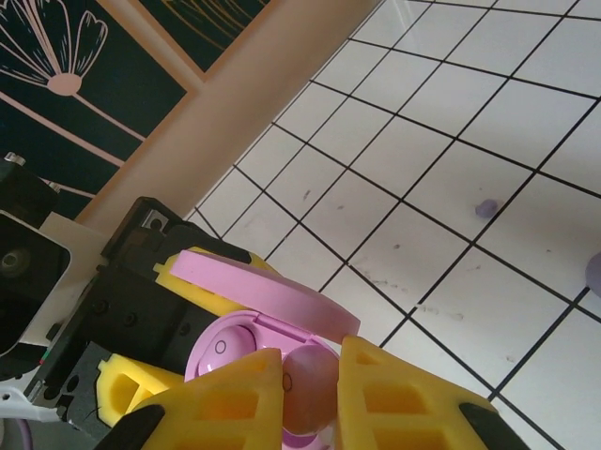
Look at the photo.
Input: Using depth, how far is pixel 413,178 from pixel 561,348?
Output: 23.1 cm.
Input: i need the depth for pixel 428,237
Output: 40.6 cm.
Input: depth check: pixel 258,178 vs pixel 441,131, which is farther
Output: Pixel 258,178.
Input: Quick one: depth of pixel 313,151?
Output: 56.3 cm.
